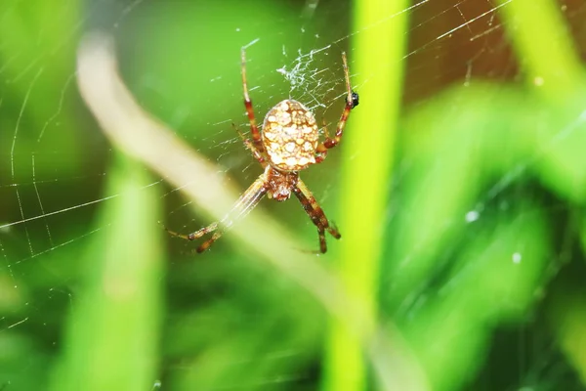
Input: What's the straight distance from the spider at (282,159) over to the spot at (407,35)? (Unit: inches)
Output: 0.8 inches
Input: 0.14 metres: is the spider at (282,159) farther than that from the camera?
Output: no
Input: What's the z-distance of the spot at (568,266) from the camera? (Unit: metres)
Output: 0.102 metres
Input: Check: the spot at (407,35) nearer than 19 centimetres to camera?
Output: yes
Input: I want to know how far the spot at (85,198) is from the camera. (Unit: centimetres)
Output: 8.9 centimetres
